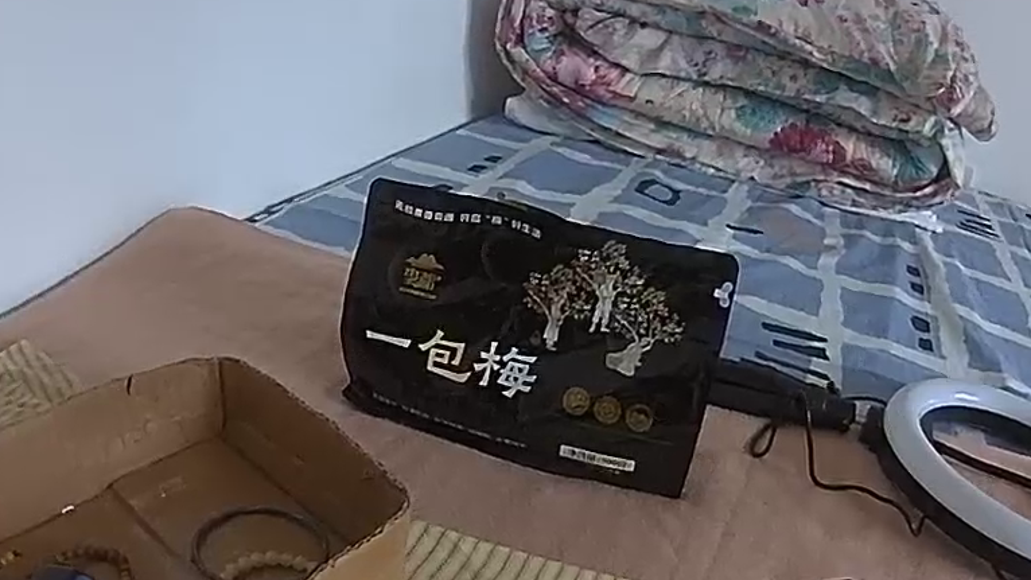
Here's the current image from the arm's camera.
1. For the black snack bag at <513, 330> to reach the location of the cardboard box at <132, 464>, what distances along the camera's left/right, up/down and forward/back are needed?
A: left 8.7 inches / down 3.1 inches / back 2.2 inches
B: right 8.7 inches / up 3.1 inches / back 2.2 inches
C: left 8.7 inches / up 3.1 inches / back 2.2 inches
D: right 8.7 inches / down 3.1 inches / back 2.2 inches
A
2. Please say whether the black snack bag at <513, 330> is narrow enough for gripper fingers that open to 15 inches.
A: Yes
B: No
A
